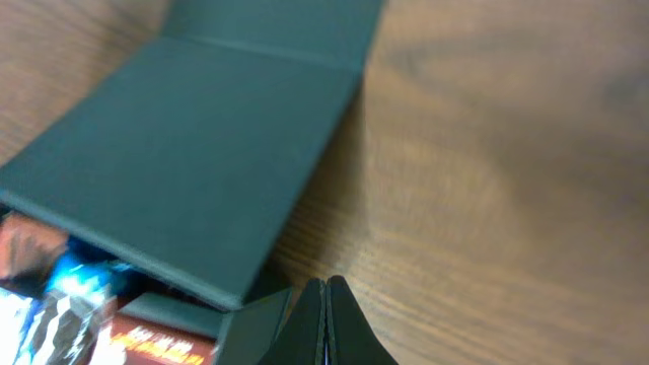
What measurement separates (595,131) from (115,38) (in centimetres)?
40.5

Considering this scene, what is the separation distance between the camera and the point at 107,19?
0.326m

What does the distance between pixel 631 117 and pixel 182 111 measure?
28.8 cm

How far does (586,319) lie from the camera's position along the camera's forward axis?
0.187 metres

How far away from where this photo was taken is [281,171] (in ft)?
0.641

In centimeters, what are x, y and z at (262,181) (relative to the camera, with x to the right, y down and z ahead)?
(-3.5, 0.1, 19.2)

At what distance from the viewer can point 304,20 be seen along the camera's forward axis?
266mm

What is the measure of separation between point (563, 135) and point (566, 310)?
4.17 inches

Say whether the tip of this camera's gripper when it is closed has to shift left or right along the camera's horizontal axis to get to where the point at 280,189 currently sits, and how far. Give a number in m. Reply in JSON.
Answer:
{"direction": "left", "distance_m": 0.023}

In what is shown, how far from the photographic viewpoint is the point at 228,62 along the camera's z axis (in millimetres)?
265

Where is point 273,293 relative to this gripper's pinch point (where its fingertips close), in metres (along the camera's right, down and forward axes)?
(-0.029, 0.034, 0.105)

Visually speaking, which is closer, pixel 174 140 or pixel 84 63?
pixel 174 140

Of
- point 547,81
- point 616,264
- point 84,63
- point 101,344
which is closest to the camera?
point 101,344

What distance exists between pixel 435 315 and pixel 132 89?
0.271 meters

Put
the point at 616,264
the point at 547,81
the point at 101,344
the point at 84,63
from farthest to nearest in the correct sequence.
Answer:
the point at 84,63
the point at 547,81
the point at 616,264
the point at 101,344

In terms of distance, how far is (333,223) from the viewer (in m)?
0.234

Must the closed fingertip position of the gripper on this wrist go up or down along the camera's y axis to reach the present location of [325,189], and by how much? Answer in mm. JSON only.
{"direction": "up", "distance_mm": 29}

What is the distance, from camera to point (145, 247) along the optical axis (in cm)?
16.9

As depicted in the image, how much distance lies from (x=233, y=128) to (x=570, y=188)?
0.705 feet

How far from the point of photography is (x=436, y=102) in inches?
9.02

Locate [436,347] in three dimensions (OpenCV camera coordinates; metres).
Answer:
(0.072, 0.104, 0.204)

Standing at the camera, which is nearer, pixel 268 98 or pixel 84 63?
pixel 268 98

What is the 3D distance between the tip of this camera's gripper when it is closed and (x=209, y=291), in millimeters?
83

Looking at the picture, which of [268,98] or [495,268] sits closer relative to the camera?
[495,268]

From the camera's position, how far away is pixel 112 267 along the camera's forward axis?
17.9 cm

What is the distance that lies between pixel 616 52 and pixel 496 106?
77mm

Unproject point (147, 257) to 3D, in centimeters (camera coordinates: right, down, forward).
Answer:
(-8.8, 3.8, 16.6)
